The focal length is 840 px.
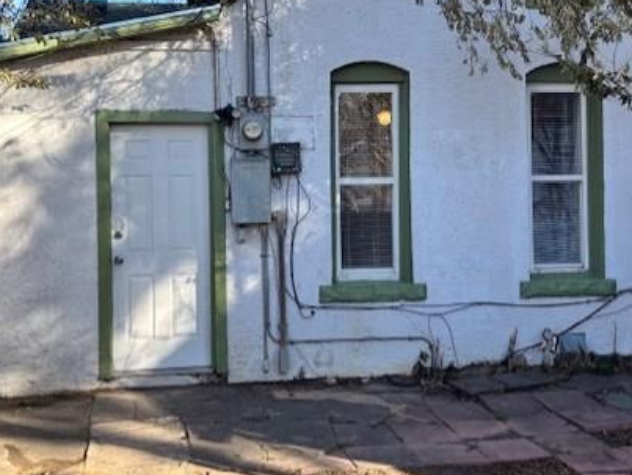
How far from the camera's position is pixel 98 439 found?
5621 mm

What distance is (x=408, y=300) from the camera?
730 centimetres

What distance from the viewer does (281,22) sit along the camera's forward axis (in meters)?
7.04

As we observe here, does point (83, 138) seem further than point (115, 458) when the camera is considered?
Yes

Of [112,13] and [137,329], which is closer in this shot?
[137,329]

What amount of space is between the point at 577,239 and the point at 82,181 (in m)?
4.43

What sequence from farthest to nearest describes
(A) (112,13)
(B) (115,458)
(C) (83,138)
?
1. (A) (112,13)
2. (C) (83,138)
3. (B) (115,458)

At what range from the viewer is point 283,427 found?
5.96 metres

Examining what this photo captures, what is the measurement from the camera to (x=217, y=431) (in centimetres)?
585

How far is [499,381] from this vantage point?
7100mm

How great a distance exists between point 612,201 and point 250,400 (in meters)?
3.70

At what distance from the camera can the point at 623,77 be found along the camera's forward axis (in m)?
6.58

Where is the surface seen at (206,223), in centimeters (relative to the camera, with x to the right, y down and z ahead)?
(-92, -12, 706)

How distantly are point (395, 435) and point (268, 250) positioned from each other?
200cm

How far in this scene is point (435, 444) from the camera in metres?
5.62

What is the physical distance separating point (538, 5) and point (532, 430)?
2.98 meters

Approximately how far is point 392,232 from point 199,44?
2318 millimetres

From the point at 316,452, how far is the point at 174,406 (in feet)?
4.87

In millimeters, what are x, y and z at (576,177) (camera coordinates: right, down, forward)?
(2360, -543, 7715)

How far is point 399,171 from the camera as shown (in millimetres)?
7369

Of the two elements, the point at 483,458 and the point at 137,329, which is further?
the point at 137,329

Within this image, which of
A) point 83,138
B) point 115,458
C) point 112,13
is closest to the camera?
point 115,458

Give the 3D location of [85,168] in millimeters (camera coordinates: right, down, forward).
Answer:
(-1870, -560, 6787)
